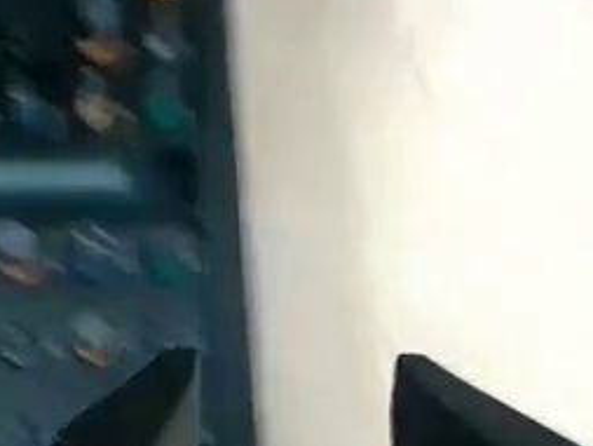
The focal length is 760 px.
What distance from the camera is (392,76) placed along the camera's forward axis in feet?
0.68

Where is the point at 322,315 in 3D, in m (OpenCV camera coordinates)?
(0.005, 0.022, 0.177)

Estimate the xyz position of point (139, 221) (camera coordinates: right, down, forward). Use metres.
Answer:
(-0.035, 0.000, 0.166)

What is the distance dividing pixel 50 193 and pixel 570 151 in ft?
0.44

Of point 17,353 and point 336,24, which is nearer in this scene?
point 17,353

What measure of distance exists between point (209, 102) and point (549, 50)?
10.1cm

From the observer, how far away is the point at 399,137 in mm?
200

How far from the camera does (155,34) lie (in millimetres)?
184

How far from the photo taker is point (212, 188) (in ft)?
0.57

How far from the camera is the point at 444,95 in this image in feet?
0.68

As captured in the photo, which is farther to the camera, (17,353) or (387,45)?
(387,45)

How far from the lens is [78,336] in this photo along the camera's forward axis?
0.15m

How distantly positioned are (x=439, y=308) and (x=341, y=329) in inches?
1.00

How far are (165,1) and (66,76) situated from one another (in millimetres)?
33

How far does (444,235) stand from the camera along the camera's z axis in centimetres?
19.3

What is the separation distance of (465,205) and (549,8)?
0.07 m

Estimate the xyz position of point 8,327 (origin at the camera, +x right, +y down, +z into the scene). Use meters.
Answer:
(-0.060, 0.022, 0.151)

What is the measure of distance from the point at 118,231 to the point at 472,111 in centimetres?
10.0

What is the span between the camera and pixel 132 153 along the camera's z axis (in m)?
0.17

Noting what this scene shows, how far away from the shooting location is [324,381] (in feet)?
0.56
